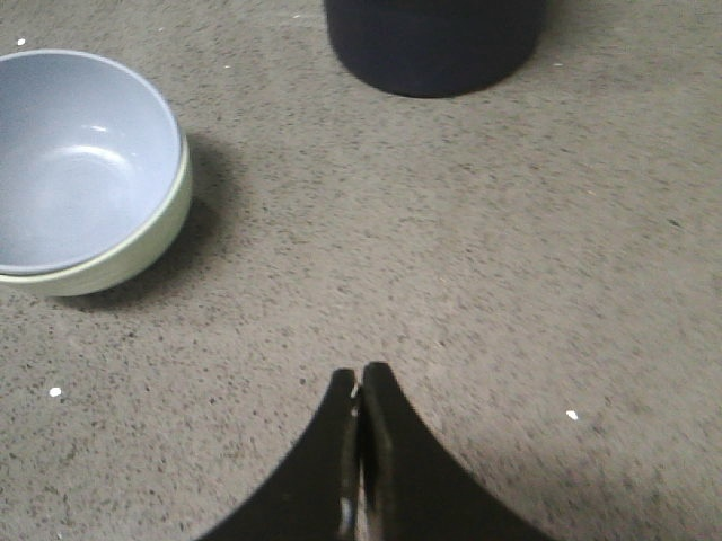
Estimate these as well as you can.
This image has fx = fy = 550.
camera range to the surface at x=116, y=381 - 29.7 centimeters
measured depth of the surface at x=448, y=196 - 34.3 centimeters
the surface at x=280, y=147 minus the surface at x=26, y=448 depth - 9.5 centimeters
